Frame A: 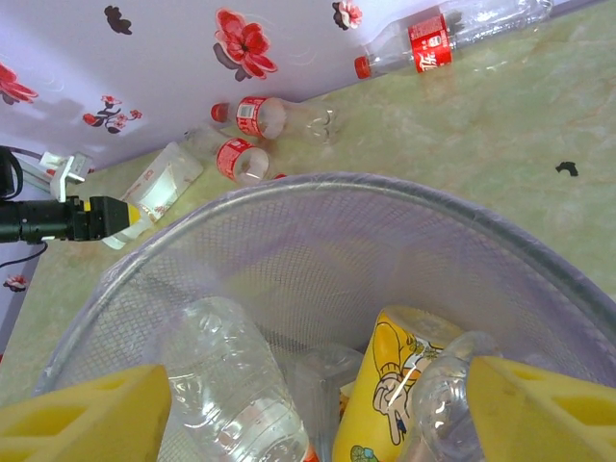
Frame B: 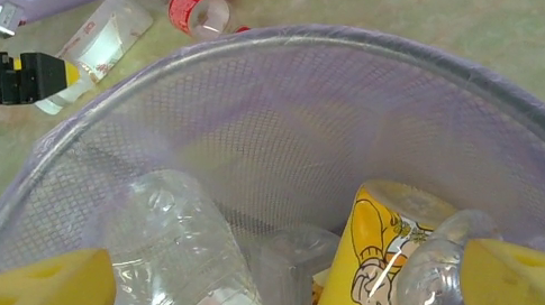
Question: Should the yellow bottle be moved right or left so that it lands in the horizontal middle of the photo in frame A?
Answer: Left.

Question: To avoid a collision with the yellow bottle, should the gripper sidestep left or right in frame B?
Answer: Left.

